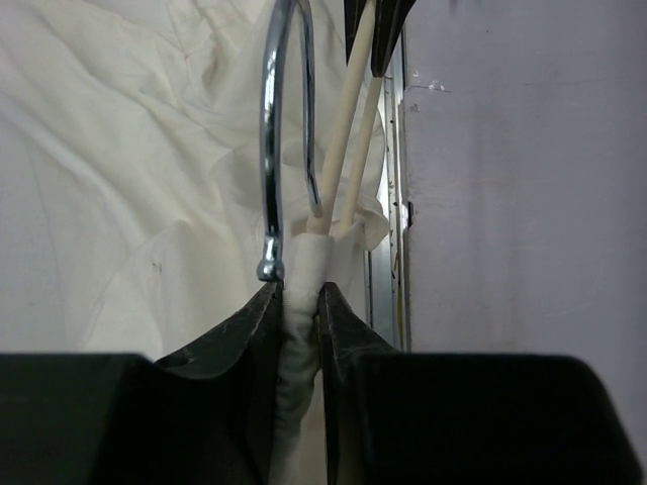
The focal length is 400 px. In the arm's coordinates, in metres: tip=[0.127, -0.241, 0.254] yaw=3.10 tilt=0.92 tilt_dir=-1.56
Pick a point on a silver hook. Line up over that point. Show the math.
Silver hook: at (270, 270)
Where the gripper would land: (329, 272)
Error right in the picture ≈ -0.007 m
Error up in the picture ≈ 0.009 m
Picture right, in the arm's axes = (cos(yaw), sin(yaw)) = (cos(3.10), sin(3.10)) = (-0.999, 0.042)
Picture up, in the arm's axes = (-sin(yaw), cos(yaw)) = (-0.042, -0.999)
Move = error right × picture right + error up × picture up = -0.007 × (-0.999, 0.042) + 0.009 × (-0.042, -0.999) = (0.007, -0.009) m
Target = tip + move = (0.127, -0.241) + (0.007, -0.009) = (0.134, -0.250) m
Distance to move = √(0.007² + (-0.009)²) = 0.011 m
Lined up already (within 0.02 m)? 0.011 < 0.02, so yes
